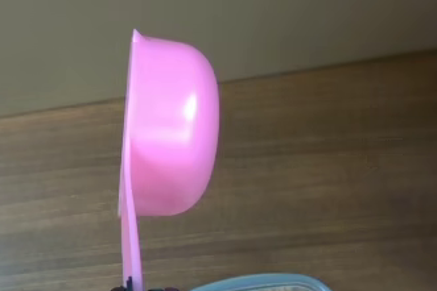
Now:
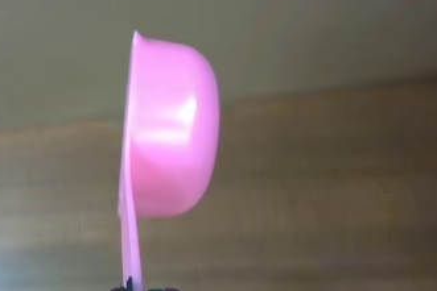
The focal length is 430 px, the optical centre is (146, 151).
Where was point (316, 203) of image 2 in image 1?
[259, 180]
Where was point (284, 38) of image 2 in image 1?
[224, 26]
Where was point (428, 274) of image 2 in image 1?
[359, 240]
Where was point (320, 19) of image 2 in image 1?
[256, 7]
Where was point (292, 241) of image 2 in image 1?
[238, 217]
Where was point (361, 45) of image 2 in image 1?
[295, 31]
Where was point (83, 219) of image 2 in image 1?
[39, 206]
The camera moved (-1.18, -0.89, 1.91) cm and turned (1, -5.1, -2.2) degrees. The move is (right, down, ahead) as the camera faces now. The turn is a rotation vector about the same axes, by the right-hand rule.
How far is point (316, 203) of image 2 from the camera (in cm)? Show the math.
Match in image 1: (259, 180)
Lens distortion: small
Without the rotation = (259, 180) rotated by (-1, 5.1, 2.2) degrees = (300, 194)
Parallax in x = 300 - 316 = -16 px
Pixels from centre = 300 - 146 = 154 px
Depth = (focal length · move right - pixels from centre · move ahead) / parallax = (430 · (-1.18) - 154 · 1.91) / (-16) = (-507.4 - 294.14) / (-16) = -801.54 / (-16) = 50.1 cm
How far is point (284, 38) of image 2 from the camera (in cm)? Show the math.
Match in image 1: (224, 26)
Lens distortion: small
Without the rotation = (224, 26) rotated by (-1, 5.1, 2.2) degrees = (269, 35)
Parallax in x = 269 - 284 = -15 px
Pixels from centre = 269 - 146 = 123 px
Depth = (focal length · move right - pixels from centre · move ahead) / parallax = (430 · (-1.18) - 123 · 1.91) / (-15) = (-507.4 - 234.93) / (-15) = -742.33 / (-15) = 49.5 cm
